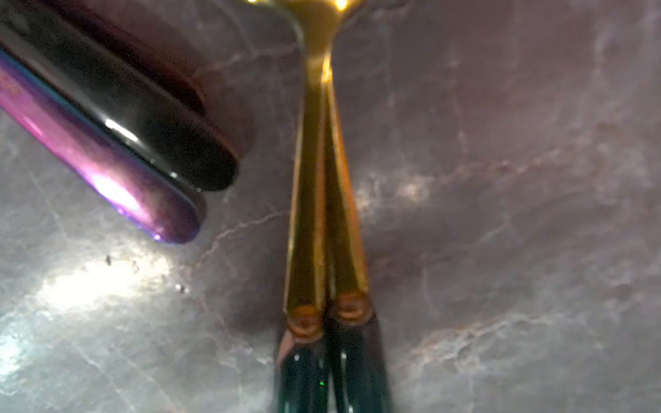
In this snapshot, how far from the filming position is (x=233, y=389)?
105 mm

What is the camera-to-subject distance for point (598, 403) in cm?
12.8

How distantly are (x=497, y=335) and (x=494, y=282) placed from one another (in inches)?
0.60

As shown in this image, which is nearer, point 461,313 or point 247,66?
point 247,66

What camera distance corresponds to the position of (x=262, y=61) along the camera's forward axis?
0.076 metres

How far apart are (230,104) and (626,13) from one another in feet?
0.226

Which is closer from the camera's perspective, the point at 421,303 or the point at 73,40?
the point at 73,40

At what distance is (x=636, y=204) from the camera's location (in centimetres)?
10.3

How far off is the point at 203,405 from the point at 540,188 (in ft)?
0.299

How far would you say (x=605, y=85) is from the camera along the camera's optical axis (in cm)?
9.1

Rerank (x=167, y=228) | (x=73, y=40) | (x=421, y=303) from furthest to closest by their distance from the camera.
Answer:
(x=421, y=303) > (x=167, y=228) > (x=73, y=40)

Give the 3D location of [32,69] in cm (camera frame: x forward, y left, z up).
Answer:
(6.4, 4.9, 2.1)

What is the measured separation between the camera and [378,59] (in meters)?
0.080

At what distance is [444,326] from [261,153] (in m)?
0.059

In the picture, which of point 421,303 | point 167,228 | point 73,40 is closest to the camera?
point 73,40

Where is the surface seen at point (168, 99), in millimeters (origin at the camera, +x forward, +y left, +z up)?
(69, 27, 17)

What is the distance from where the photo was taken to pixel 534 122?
0.091 metres

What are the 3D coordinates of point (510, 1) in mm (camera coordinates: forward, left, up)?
(81, -29, 32)

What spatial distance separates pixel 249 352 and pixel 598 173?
8.2 centimetres

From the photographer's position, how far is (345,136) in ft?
0.277

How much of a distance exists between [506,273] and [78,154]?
0.093 metres

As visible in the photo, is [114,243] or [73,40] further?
[114,243]

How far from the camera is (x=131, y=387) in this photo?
100 millimetres
